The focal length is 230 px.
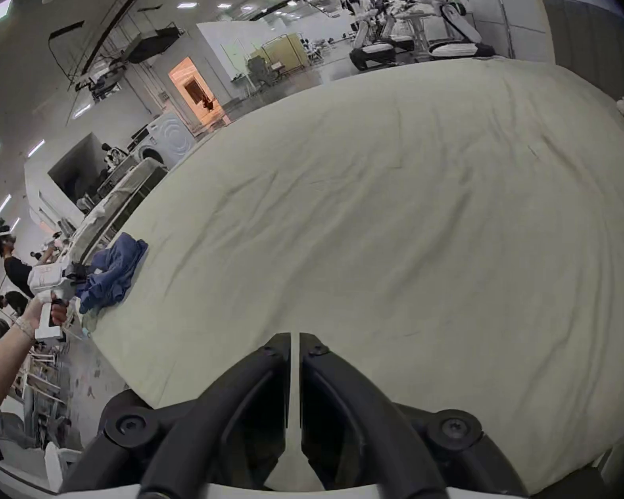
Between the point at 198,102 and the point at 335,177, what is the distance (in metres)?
8.16

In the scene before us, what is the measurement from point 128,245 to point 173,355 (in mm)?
364

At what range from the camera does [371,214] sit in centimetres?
23.8

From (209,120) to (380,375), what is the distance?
777.5 centimetres

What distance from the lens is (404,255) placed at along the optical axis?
0.627 ft

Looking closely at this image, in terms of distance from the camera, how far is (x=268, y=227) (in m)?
0.29

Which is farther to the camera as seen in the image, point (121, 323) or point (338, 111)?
point (338, 111)

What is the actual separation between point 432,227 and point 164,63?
8.74 meters

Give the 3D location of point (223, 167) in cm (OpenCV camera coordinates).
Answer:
(-23.7, -22.1, 55.2)

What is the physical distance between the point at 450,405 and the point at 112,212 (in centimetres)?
200.7

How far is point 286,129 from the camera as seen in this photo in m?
0.55

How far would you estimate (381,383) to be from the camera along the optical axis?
13.5 centimetres

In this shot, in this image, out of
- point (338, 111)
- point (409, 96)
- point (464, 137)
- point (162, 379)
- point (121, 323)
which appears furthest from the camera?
point (338, 111)

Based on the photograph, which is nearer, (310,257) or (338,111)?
(310,257)

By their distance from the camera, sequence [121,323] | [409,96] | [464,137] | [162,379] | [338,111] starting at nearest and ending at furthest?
[162,379], [464,137], [121,323], [409,96], [338,111]

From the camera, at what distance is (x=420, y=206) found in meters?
0.22

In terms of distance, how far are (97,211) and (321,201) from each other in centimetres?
176.7

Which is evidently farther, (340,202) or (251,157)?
(251,157)

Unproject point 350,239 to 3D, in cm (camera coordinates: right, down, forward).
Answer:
(3.9, -1.0, 22.7)

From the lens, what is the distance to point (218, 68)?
4772 mm

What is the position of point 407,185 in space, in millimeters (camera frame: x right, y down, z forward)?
(113, -75, 244)

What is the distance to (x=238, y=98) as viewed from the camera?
5.59 m

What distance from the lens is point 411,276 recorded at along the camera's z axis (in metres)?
0.18
